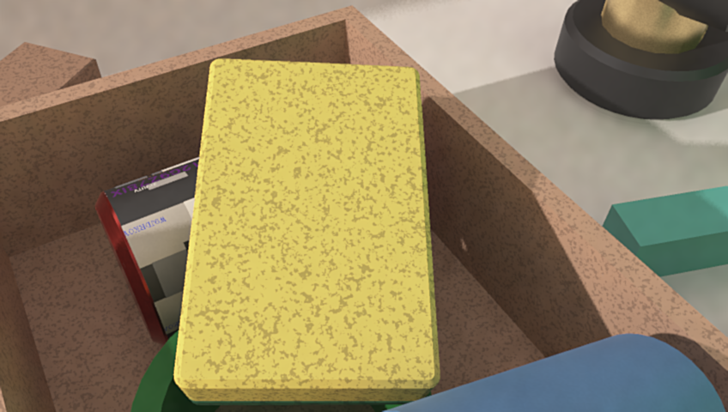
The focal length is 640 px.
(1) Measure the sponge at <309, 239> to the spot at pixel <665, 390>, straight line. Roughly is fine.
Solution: 11 centimeters
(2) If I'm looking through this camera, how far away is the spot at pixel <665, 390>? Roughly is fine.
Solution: 17 centimeters
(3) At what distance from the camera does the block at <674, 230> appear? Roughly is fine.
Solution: 29 centimeters
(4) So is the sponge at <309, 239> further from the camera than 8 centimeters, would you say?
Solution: yep
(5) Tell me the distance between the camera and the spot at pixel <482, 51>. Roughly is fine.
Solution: 43 centimeters
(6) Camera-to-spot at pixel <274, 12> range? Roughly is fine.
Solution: 46 centimeters
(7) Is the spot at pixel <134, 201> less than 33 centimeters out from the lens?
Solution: yep
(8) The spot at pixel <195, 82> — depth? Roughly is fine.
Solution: 29 centimeters
